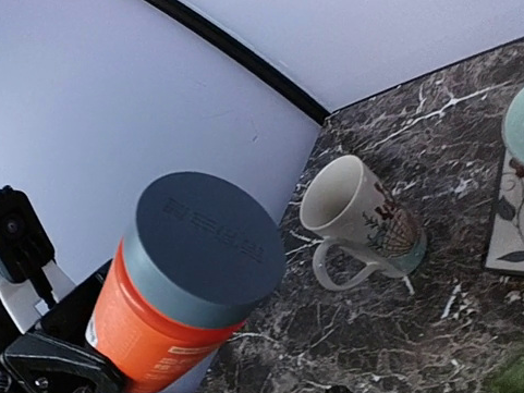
### Claim one says the mug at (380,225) is the smaller object; claim two says the orange bottle at (199,258) is the smaller object. Which is wrong, claim one or claim two?
claim one

### Shove the orange bottle at (199,258) away from the mug: does it go right or left in this picture?
left

### If the image were flipped so that left becomes right, which side of the mug would the orange bottle at (199,258) be on, right or left?
right

### Would a camera move just long enough to touch the mug be too short to touch the orange bottle at (199,258)?
no

### If an ultrasonic sensor beside the lens pinged both, which echo would return first: the orange bottle at (199,258) or the mug?
the orange bottle

### If the robot must push one through a tight opening, which is the safer choice, the mug or the orange bottle at (199,258)?
the orange bottle

